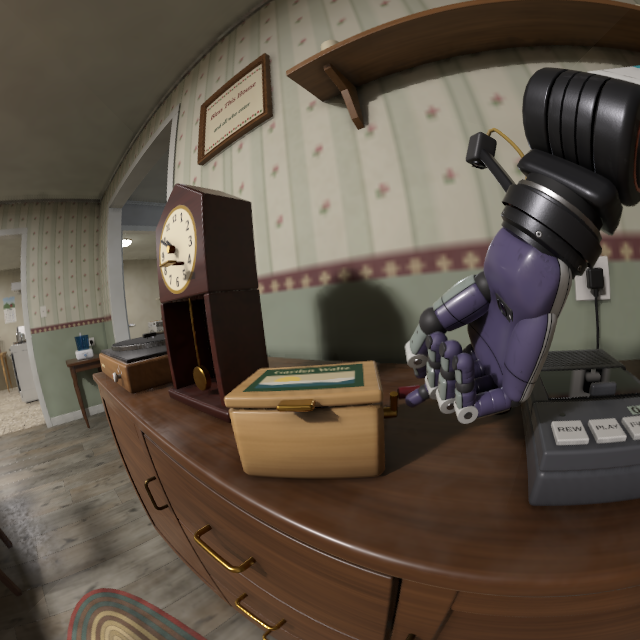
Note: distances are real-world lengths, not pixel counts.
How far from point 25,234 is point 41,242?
0.230 metres

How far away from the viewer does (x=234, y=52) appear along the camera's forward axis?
2.620 ft

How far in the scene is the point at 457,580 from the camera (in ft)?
0.323

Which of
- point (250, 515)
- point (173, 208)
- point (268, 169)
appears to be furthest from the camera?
point (268, 169)

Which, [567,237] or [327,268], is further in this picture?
[327,268]

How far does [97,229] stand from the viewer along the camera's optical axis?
2.319 m

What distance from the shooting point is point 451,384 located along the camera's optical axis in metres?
0.157

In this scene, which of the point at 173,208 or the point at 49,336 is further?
the point at 49,336

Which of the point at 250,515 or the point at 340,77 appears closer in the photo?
the point at 250,515

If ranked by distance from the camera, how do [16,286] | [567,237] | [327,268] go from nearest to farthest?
[567,237]
[327,268]
[16,286]

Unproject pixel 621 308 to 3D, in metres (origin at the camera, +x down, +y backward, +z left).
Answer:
(-0.023, -0.306, -0.590)

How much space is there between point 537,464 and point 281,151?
2.930ft

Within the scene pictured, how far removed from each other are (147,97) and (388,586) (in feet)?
7.495

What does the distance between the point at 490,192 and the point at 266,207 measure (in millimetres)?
618

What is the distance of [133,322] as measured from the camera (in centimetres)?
562.4

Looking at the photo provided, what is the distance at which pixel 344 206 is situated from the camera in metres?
0.637

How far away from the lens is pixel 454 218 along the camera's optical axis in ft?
1.627

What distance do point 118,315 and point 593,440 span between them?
2.905 meters

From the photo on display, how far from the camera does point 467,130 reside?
1.427 feet

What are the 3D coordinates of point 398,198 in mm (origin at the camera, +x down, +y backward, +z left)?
(-271, -558, -175)

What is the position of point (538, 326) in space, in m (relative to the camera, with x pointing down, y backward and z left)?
(0.003, -0.110, -0.111)

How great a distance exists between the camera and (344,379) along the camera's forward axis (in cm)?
24.9

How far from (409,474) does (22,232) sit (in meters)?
3.586
